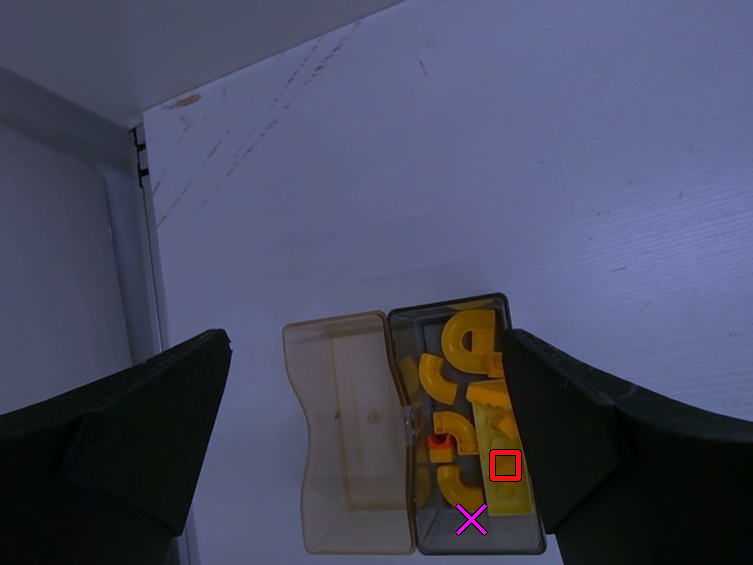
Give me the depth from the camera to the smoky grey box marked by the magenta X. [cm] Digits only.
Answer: 32.9
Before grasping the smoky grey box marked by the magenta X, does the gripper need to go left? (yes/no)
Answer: no
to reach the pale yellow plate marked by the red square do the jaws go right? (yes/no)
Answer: yes
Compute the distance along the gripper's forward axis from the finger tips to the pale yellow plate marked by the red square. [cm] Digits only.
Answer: 2.5
